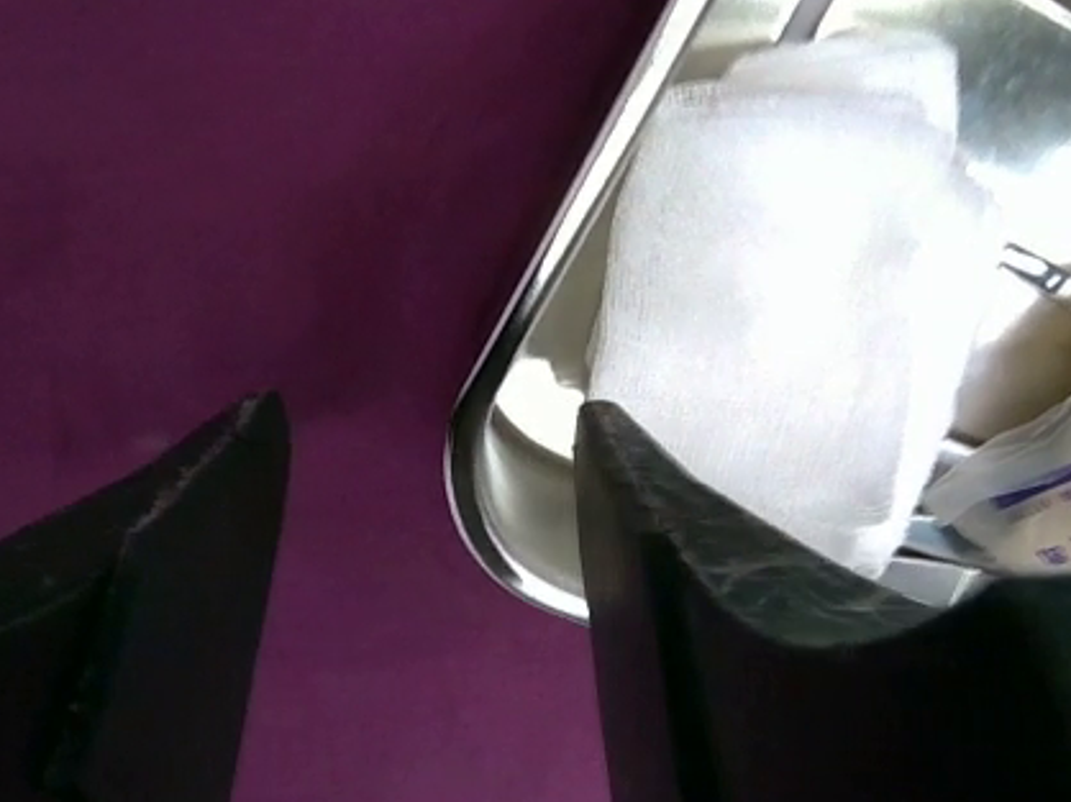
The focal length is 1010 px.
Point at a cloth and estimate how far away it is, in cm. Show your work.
Pixel: (803, 254)
Edges: (613, 221), (975, 328)
Size in pixels = √((975 − 613)² + (328 − 221)²) = 377 px
Physical size ≈ 6.1 cm
Depth = focal length × physical size ÷ size in pixels = 1010 × 6.1 ÷ 377 = 16.3 cm
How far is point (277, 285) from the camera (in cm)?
18.2
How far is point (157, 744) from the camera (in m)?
0.092
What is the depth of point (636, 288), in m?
0.156
